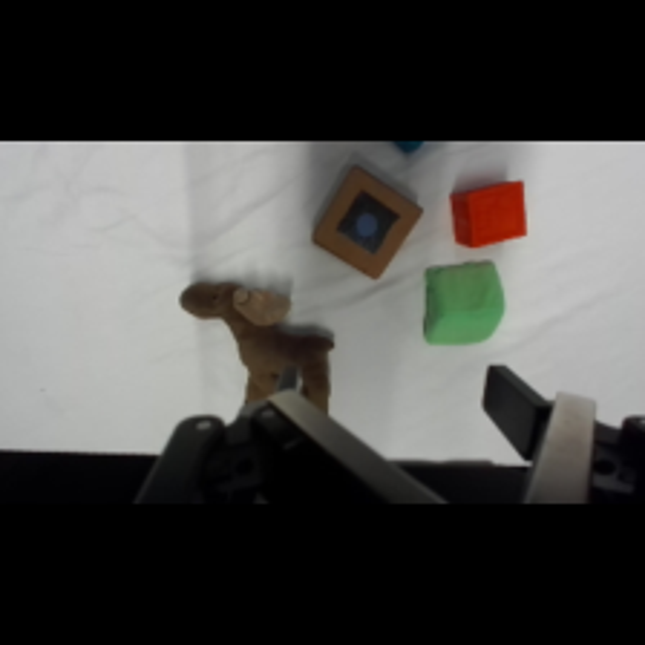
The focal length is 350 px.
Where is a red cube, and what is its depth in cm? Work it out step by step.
Location: (490, 214)
Endpoints: (485, 186), (492, 243)
Apparent span = √((492 − 485)² + (243 − 186)²) = 57 px
Actual span ≈ 5.8 cm
Distance = focal length × actual span / apparent span = 350 × 5.8 / 57 = 35.6 cm
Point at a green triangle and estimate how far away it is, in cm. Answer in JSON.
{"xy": [462, 303], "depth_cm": 40.2}
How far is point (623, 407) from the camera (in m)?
0.489
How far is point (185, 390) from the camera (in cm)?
48.6
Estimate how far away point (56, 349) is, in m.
0.466
